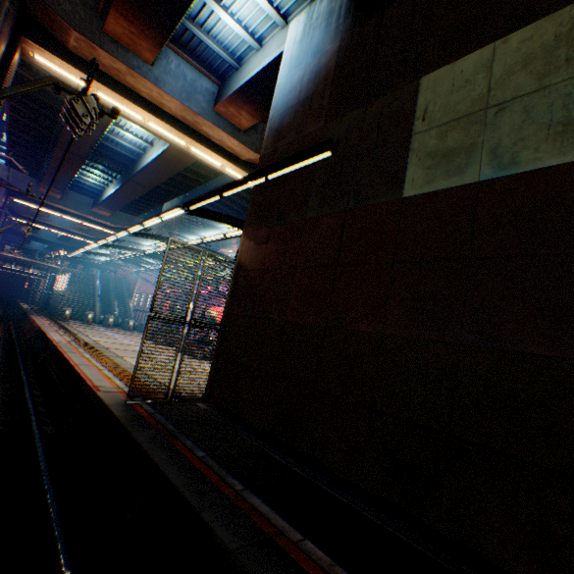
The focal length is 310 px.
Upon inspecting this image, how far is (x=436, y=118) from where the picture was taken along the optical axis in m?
6.81

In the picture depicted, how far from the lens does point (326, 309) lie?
768 centimetres

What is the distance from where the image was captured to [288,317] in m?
8.57

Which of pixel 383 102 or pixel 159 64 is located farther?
pixel 159 64

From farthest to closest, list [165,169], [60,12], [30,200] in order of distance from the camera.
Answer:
[30,200]
[165,169]
[60,12]

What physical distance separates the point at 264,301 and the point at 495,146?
6604 mm

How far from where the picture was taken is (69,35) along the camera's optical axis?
43.9 feet

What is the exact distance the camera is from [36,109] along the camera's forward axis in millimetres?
23667

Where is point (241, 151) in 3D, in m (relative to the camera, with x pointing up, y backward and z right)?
(8.21, -19.19, -2.75)

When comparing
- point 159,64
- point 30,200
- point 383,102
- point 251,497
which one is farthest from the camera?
point 30,200

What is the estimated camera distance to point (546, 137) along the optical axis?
519cm

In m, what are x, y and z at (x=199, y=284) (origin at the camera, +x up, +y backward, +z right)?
(0.10, -10.23, -2.85)

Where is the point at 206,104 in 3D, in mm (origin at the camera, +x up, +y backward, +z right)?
(9724, -16922, -4298)

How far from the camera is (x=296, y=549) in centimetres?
390

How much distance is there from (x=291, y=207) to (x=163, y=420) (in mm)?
6893

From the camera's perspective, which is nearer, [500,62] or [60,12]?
[500,62]

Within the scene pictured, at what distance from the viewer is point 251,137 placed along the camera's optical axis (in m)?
18.9

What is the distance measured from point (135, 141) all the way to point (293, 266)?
75.2ft

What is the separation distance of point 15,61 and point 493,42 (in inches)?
668

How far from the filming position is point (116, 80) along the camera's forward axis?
50.3 feet

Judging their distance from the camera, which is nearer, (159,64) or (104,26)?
(104,26)

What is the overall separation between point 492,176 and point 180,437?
8106mm

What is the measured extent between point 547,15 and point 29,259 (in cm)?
5114
